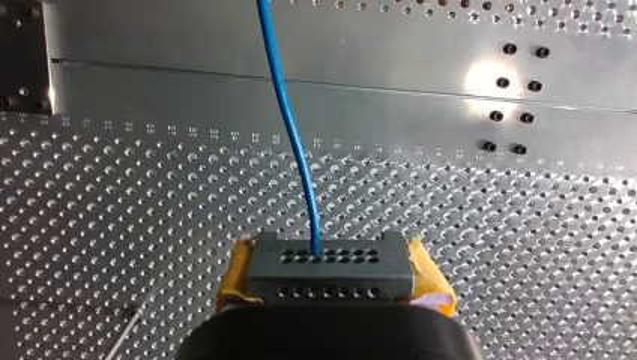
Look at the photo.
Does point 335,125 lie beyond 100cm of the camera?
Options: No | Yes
No
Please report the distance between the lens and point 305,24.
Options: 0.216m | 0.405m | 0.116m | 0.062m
0.405m
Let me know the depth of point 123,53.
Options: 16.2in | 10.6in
16.2in
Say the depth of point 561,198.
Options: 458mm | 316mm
458mm
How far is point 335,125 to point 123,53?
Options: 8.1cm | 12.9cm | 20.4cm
20.4cm
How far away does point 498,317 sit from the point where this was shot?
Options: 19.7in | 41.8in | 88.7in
19.7in
